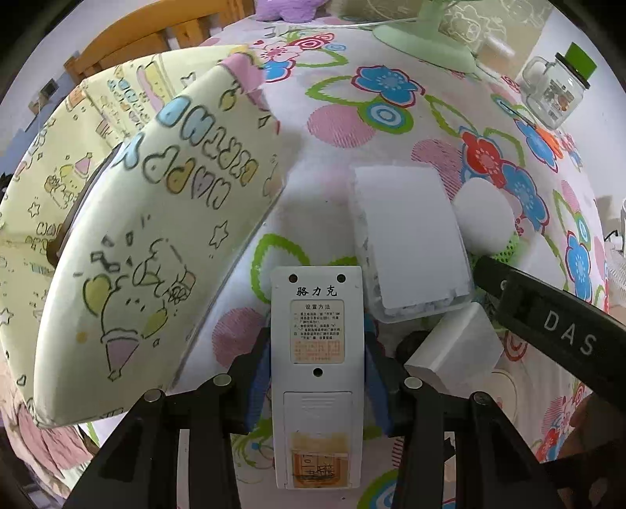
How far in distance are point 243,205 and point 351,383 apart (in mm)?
95

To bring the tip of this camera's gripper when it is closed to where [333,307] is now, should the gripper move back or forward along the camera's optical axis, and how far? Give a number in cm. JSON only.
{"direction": "back", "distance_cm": 2.4}

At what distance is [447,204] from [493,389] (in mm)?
118

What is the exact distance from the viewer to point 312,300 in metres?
0.11

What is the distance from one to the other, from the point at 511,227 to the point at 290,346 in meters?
0.15

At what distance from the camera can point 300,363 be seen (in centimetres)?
10.0

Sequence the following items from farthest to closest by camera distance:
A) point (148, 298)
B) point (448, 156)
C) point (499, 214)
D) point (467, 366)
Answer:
point (448, 156) > point (499, 214) > point (467, 366) > point (148, 298)

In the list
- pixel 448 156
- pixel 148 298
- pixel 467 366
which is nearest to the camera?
pixel 148 298

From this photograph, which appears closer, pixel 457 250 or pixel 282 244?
pixel 457 250

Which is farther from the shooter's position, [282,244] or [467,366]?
[282,244]

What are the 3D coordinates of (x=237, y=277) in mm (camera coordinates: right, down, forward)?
(-45, 3, 134)

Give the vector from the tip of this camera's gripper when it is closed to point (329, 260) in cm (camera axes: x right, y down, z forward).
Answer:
(0.8, -4.2, 0.6)

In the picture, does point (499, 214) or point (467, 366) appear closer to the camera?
point (467, 366)

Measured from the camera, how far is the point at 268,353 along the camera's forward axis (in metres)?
0.10

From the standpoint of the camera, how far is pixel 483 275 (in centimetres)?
11.2

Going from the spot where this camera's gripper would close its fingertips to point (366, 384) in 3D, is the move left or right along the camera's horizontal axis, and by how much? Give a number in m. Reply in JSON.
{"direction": "right", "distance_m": 0.023}

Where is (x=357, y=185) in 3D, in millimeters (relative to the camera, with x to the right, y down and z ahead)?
(21, -45, 116)

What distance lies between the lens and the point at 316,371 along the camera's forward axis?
0.10 meters

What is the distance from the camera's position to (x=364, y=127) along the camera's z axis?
0.16 m

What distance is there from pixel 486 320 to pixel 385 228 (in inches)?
2.85

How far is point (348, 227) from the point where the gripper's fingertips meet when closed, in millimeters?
66

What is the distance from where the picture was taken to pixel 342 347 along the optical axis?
0.10 meters

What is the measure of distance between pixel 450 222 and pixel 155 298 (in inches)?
5.53

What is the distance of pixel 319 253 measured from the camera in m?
0.14

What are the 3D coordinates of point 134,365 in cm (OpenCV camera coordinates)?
(-7.2, 3.7, 7.0)

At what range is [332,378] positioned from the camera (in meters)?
0.10

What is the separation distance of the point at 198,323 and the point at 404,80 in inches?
11.65
